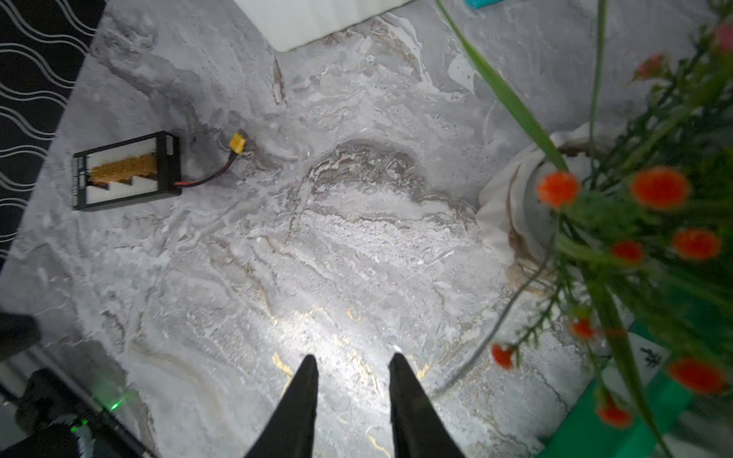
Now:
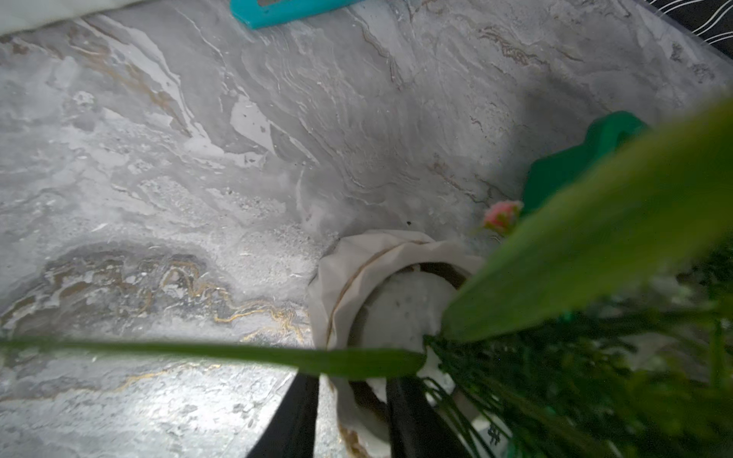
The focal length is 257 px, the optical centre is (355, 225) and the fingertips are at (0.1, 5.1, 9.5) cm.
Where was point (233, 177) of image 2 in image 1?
[441, 107]
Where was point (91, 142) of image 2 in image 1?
[369, 83]
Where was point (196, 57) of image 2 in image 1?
[434, 31]
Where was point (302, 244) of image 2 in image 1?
[481, 160]
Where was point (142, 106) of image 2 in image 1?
[398, 62]
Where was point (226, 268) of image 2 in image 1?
[425, 166]
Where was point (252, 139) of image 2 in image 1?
[459, 83]
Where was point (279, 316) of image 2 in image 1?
[453, 208]
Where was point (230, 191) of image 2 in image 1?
[438, 116]
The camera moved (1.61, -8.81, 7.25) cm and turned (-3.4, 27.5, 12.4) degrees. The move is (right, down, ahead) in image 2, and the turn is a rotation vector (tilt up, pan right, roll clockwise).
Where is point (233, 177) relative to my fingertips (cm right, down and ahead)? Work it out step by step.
Same point in image 1: (441, 107)
Lens distortion: small, but non-square pixels can throw off triangulation
Depth by eye: about 15.9 cm
Right of the camera: about -7.6 cm
Down from the camera: about -2.8 cm
Offset = (right, down, depth) - fingertips = (-7.6, -2.8, 15.9) - (0.1, 5.1, 9.5) = (-7.7, -7.9, 6.4) cm
Is that point where the fingertips would close? no
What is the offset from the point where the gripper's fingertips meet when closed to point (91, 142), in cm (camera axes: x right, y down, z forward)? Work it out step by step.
Same point in image 1: (369, 83)
Lens distortion: small
Corrected for the turn = (369, 83) rotated by (3.4, -27.5, -12.4) degrees = (197, 57)
Shift in x = 197 - 91 = 106 px
Pixels from centre = 197 - 355 = -158 px
Depth = (focal length * move right - pixels from centre * move ahead) / shift = (257 * 1.61 - (-158) * 7.25) / 106 = (413.77 - (-1145.5)) / 106 = 1559.27 / 106 = 14.7 cm
Right of the camera: about -15.2 cm
Down from the camera: about -4.4 cm
Offset = (right, down, depth) - fingertips = (-15.2, -4.4, 14.7) - (0.1, 5.1, 9.5) = (-15.3, -9.5, 5.2) cm
Is that point where the fingertips would close? no
